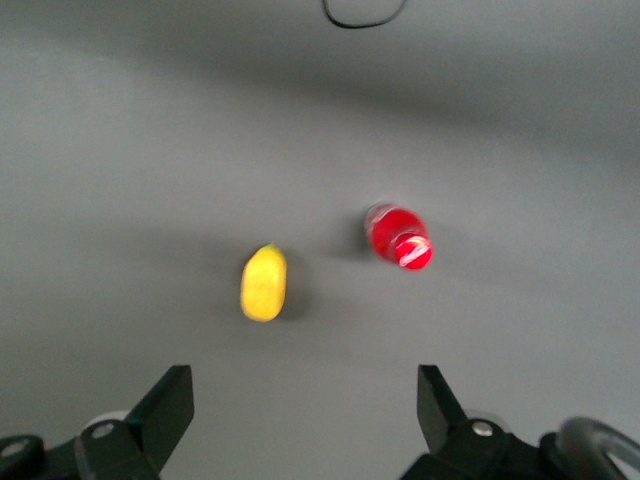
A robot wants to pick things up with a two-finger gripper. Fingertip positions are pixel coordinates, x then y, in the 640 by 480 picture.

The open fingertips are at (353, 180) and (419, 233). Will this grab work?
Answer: No

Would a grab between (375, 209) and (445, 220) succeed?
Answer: No

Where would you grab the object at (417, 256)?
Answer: [[378, 267], [422, 213]]

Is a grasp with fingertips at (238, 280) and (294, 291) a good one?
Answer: Yes

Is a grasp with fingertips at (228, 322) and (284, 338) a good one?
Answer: No

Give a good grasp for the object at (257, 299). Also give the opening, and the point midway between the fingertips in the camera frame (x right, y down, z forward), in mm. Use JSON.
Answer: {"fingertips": [[238, 280], [294, 282]], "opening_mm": 66, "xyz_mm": [-68, 48, 450]}

